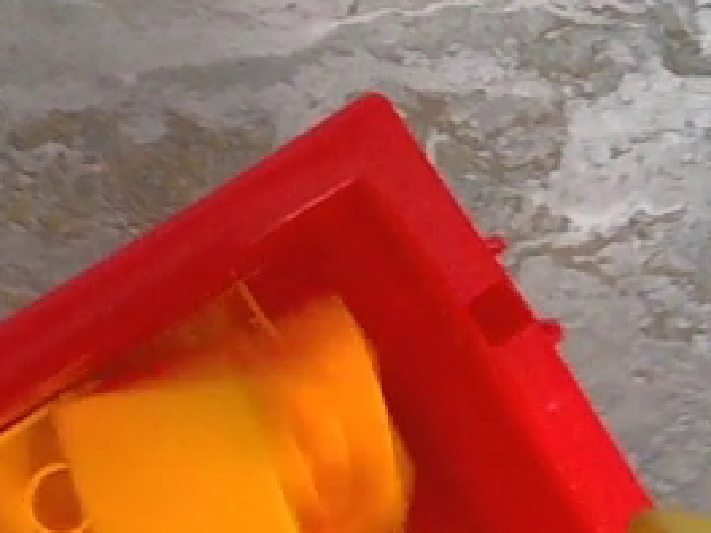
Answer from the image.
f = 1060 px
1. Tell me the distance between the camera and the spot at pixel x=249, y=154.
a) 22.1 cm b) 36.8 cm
a
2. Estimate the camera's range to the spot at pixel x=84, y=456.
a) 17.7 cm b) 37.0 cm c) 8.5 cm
a
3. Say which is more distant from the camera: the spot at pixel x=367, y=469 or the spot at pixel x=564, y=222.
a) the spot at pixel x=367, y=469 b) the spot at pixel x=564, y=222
b
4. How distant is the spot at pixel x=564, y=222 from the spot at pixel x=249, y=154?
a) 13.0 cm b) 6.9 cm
b
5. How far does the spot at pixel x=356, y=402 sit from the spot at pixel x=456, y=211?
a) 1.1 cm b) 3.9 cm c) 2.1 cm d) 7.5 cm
b
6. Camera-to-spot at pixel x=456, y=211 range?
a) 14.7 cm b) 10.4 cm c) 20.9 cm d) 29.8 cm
a
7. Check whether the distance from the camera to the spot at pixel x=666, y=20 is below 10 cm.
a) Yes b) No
b
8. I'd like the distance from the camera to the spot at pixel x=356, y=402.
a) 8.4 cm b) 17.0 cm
b
